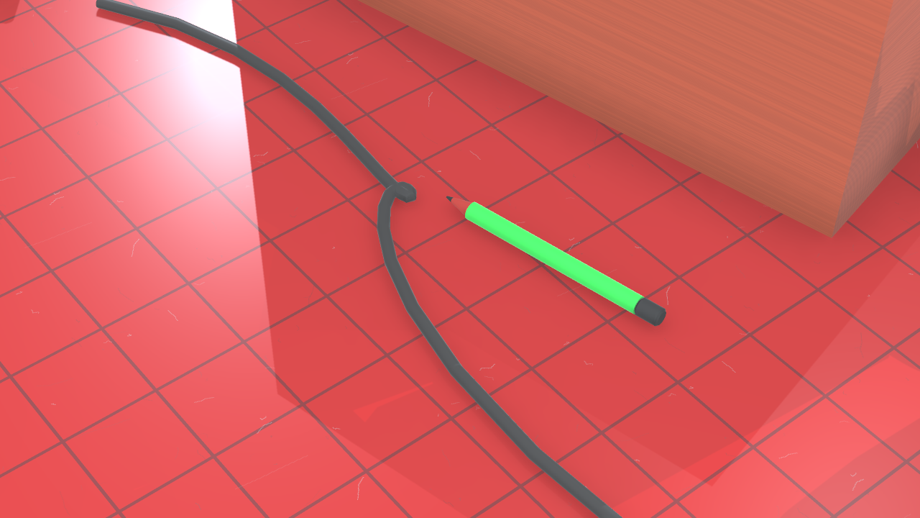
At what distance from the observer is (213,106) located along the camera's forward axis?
0.843m

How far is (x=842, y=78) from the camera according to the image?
726mm

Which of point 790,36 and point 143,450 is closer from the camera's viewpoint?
point 143,450

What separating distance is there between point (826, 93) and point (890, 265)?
9.4 centimetres

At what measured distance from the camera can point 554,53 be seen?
2.735 ft

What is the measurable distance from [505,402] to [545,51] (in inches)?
8.37

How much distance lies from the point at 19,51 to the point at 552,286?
0.324m

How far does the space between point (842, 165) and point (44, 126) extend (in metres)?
0.395

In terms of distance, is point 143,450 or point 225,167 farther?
point 225,167

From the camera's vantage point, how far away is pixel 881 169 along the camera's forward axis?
0.803 m

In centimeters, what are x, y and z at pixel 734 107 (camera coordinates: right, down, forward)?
(13.0, -7.2, 77.7)

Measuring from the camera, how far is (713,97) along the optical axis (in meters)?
0.782

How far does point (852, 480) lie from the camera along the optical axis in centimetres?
68.4

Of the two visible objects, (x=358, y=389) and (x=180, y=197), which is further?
(x=180, y=197)

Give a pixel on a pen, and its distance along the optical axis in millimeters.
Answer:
(561, 261), 759 millimeters

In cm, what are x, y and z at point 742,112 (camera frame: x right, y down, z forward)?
(13.4, -6.9, 77.5)

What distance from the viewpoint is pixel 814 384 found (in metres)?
0.720

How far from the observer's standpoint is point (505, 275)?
2.502ft
